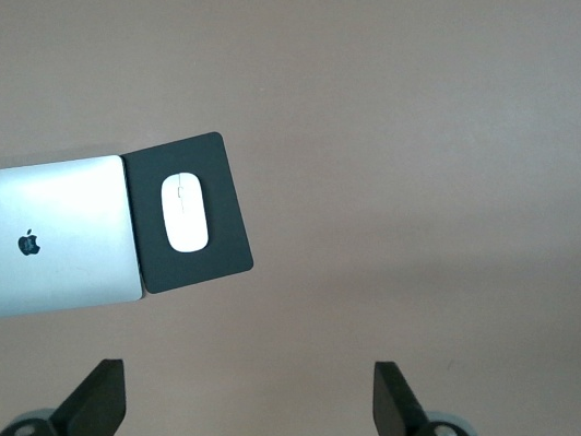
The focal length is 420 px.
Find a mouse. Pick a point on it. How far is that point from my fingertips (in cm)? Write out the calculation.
Where the fingertips would meet: at (248, 383), depth ≈ 16.4 cm
Mouse: at (180, 190), depth ≈ 60.0 cm
Forward = object depth - fingertip depth = 60.0 - 16.4 = 43.6 cm
Right of the fingertips ≈ -12.4 cm
Down from the fingertips ≈ -10.8 cm
Total distance = √(forward² + right² + down²) = √(43.6² + (-12.4)² + (-10.8)²) = 46.6 cm
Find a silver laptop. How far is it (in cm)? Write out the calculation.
Location: (30, 239)
Edges: (19, 168), (37, 312)
Apparent size = √((37 - 19)² + (312 - 168)²) = 145 px
Actual size ≈ 20.8 cm
Distance = focal length × actual size / apparent size = 420 × 20.8 / 145 = 60.2 cm
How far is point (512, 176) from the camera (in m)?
0.633
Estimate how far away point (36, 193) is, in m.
0.594
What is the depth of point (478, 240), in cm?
63.9
